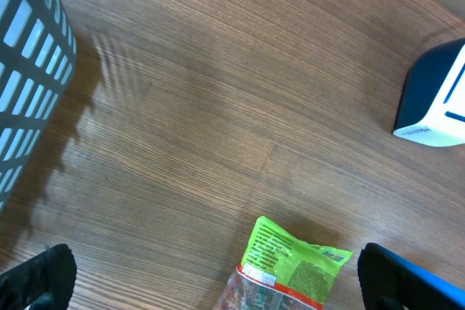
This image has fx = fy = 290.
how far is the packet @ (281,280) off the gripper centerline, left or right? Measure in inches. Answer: For the packet @ (281,280): 2.9 in to the right.
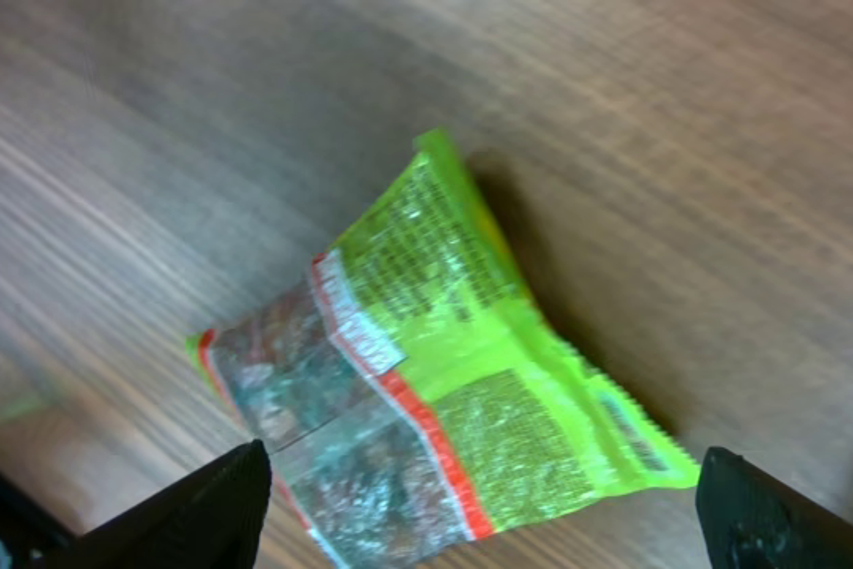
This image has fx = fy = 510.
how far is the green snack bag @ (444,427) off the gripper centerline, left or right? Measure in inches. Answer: For the green snack bag @ (444,427): 0.6 in to the left.
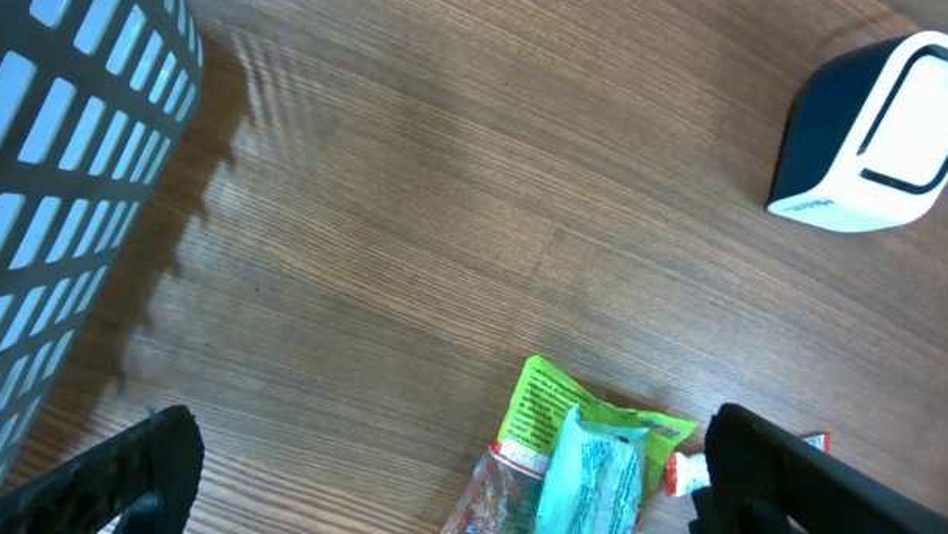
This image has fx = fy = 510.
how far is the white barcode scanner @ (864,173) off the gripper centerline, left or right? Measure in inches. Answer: For the white barcode scanner @ (864,173): 10.4 in to the right.
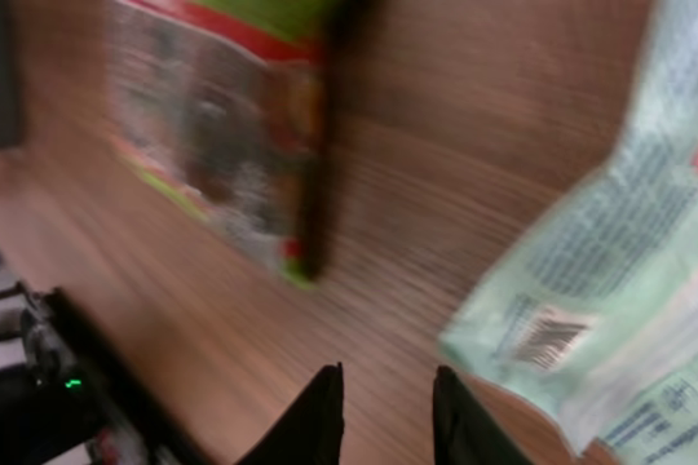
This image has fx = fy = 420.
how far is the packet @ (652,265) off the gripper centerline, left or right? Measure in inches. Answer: For the packet @ (652,265): 2.6 in to the right.
